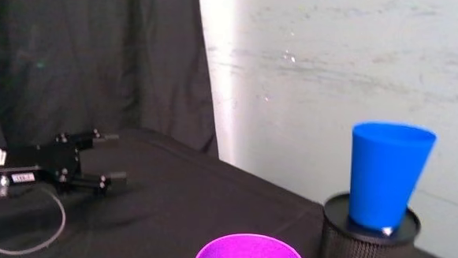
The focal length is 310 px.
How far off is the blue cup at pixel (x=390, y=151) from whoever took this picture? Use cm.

23.1 cm from the camera.

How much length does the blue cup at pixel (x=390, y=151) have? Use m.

Maybe 0.093 m.

